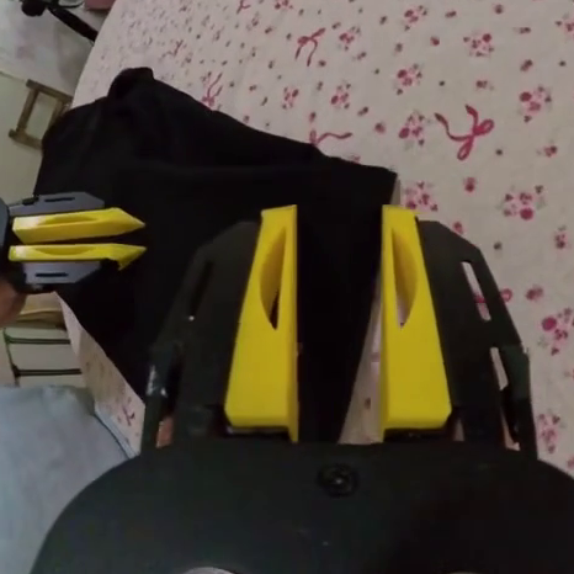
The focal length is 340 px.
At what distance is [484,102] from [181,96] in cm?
28.7

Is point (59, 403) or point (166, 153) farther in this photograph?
point (59, 403)

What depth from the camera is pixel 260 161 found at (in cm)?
23.3

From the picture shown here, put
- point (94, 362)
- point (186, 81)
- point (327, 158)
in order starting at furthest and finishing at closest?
point (94, 362) → point (186, 81) → point (327, 158)

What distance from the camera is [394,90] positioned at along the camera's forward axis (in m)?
0.185

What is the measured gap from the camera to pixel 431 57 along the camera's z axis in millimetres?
168

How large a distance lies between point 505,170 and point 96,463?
1.614 ft

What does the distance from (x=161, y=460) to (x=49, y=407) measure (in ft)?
1.516

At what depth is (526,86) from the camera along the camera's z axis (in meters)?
0.134

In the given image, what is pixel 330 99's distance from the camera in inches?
8.52

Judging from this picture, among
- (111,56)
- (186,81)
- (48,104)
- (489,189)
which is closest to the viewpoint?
(489,189)

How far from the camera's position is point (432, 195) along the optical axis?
0.564ft

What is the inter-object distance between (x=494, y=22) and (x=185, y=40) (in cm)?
37.9

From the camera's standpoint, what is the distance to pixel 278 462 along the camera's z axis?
55 mm

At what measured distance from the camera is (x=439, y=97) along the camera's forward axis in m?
0.167

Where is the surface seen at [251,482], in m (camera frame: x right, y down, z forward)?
(-0.006, 0.032, 0.053)

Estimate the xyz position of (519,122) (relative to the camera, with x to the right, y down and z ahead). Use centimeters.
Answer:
(12.2, -8.2, 13.9)

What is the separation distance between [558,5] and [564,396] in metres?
0.220

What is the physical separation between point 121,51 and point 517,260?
2.365ft

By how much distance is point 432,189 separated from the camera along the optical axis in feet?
0.563

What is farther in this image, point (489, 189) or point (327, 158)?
point (327, 158)

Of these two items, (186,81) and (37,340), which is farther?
(37,340)

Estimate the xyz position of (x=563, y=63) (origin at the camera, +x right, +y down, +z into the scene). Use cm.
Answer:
(15.0, -11.5, 11.9)
